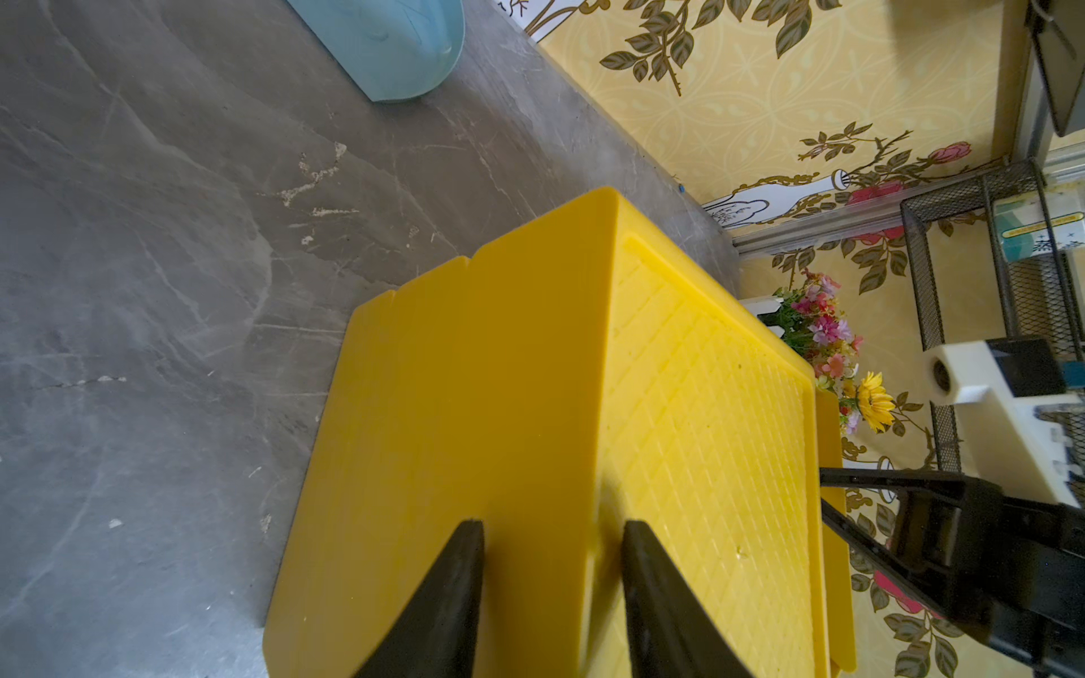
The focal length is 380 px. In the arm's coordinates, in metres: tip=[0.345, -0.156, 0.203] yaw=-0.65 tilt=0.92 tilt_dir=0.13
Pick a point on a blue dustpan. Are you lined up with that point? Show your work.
Blue dustpan: at (393, 43)
Where the gripper would land if it went straight down: (545, 544)
Error right in the image ≈ 0.028 m (measured in the arm's xy plane; from this camera angle, the point appears left of the landing spot)
Error up in the image ≈ 0.281 m
Image right, in the arm's axes = (cos(yaw), sin(yaw)) = (cos(-0.65), sin(-0.65)) = (0.796, -0.605)
Image up, in the arm's axes = (-sin(yaw), cos(yaw)) = (0.605, 0.796)
Move = error right × image right + error up × image up = 0.028 × (0.796, -0.605) + 0.281 × (0.605, 0.796) = (0.192, 0.207) m
Target = tip + move = (0.345, -0.156) + (0.192, 0.207) = (0.537, 0.051) m
Length of the move = √(0.192² + 0.207²) = 0.282 m
Lined up (within 0.02 m)? 0.282 ≥ 0.02, so no
